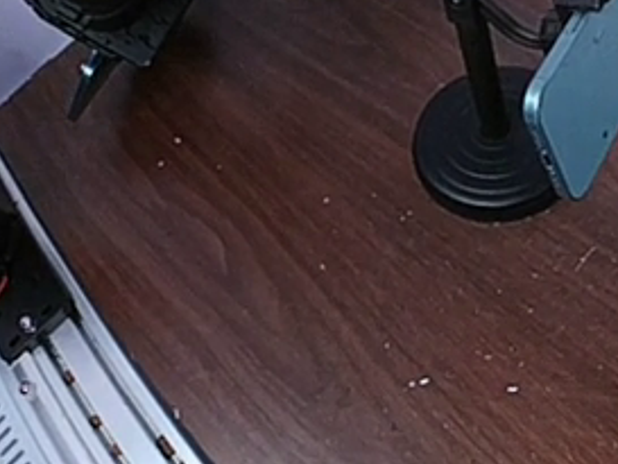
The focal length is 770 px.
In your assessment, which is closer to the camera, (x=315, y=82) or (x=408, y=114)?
(x=408, y=114)

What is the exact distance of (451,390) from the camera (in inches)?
16.55

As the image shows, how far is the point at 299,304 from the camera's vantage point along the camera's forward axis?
1.575ft

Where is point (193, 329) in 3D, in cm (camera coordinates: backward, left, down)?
(-49.7, 7.6, 6.3)

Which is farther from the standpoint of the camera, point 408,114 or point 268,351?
point 408,114

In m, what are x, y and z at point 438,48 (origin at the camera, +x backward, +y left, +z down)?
(-0.539, -0.092, -0.132)

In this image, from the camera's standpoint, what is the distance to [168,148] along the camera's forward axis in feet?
1.902

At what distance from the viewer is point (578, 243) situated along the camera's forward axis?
0.434 m

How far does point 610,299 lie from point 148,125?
0.373 meters

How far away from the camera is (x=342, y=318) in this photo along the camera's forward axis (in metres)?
0.465

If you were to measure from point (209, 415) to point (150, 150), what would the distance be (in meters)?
0.221

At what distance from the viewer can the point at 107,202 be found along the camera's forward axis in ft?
1.890

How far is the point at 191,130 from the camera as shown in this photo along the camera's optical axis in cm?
58.1

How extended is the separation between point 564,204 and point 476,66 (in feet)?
0.350

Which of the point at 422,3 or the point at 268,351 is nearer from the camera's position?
the point at 268,351

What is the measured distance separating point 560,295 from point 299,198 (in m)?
0.186

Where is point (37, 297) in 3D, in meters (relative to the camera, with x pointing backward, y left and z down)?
(-0.541, 0.200, 0.050)

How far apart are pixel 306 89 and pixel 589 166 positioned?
0.895 ft

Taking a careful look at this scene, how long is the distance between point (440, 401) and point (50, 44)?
55.6 cm

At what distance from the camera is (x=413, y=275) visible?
18.18 inches

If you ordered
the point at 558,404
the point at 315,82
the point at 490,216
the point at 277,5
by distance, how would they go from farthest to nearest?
the point at 277,5, the point at 315,82, the point at 490,216, the point at 558,404

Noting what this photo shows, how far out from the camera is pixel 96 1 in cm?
41.2

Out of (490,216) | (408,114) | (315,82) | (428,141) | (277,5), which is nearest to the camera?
(490,216)
